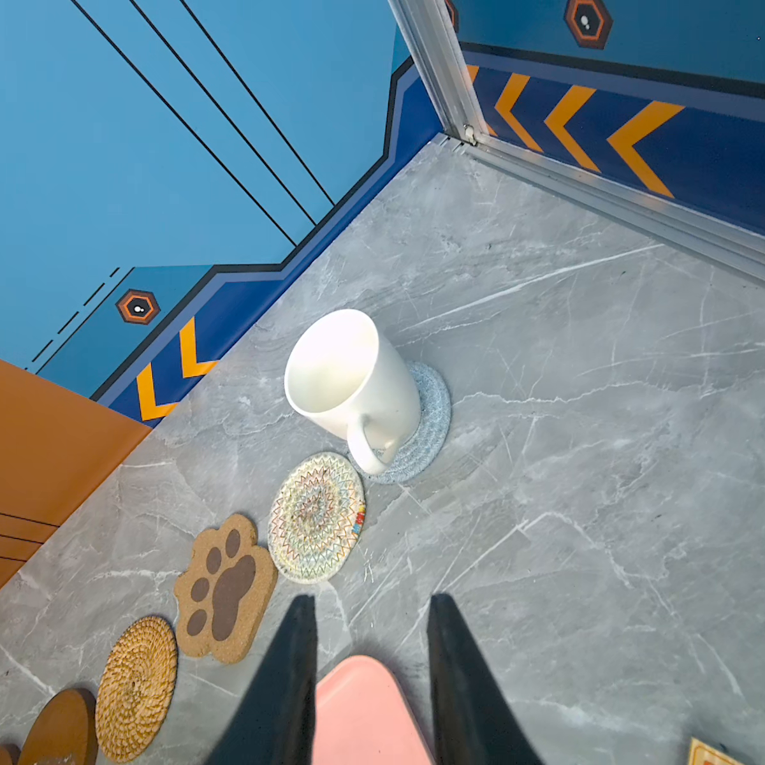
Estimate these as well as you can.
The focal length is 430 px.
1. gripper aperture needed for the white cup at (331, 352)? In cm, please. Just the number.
7.3
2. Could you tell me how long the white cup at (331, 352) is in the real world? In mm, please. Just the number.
113
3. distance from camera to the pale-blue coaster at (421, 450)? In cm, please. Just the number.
35.9
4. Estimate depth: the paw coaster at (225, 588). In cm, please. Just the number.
39.9
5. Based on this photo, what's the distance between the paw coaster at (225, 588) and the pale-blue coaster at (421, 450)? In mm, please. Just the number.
222
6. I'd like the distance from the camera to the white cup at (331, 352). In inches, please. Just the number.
13.7
